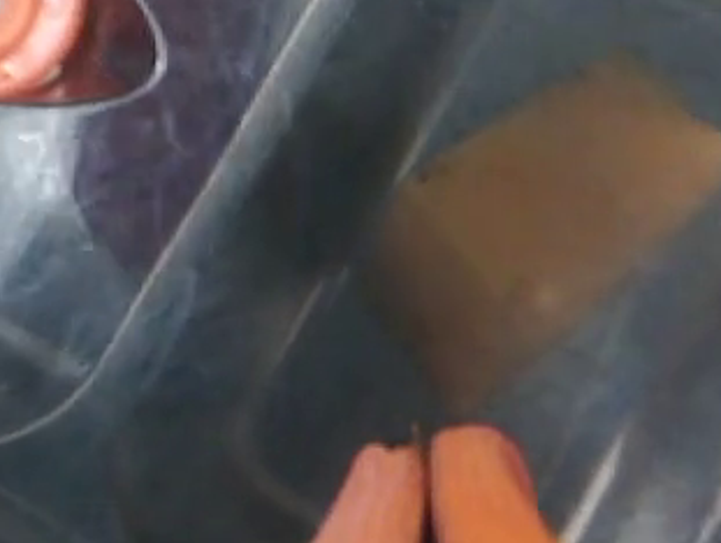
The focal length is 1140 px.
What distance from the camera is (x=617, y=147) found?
0.205 meters

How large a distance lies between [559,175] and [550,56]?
0.024 m

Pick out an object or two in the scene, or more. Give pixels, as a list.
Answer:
- cheese (548, 210)

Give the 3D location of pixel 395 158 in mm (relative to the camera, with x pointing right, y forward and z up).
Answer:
(6, 212, 21)

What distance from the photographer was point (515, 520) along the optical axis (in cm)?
9.8

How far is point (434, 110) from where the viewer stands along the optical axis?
213 mm

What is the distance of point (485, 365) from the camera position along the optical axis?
206mm

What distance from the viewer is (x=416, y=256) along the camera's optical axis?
20.7 centimetres

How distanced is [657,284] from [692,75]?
0.039m

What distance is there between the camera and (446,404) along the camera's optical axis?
20.8 cm

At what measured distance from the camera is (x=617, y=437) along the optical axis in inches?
8.03

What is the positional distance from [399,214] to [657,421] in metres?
0.059

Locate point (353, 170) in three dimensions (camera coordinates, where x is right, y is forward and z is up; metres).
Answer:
(-0.001, 0.209, 0.019)

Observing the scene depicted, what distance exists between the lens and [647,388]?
20.4cm
